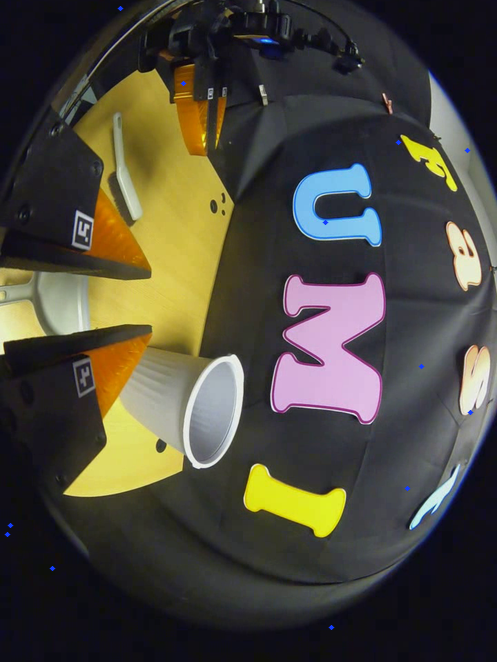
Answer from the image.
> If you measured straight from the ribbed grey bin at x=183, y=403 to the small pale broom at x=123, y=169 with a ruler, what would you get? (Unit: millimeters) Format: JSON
{"estimate_mm": 434}
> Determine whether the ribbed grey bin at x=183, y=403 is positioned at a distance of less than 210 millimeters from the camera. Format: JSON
{"estimate": false}
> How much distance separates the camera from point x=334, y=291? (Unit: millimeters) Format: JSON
{"estimate_mm": 492}
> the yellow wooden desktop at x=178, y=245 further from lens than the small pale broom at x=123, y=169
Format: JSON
{"estimate": true}
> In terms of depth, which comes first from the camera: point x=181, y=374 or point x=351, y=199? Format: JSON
{"estimate": "point x=181, y=374"}
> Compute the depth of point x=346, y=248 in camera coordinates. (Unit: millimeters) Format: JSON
{"estimate_mm": 490}
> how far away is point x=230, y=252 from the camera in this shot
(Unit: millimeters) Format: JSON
{"estimate_mm": 734}
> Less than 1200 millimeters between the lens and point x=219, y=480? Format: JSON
{"estimate": true}
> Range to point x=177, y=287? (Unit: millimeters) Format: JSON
{"estimate_mm": 568}
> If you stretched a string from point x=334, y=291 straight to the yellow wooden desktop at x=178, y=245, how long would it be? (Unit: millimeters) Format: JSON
{"estimate_mm": 479}
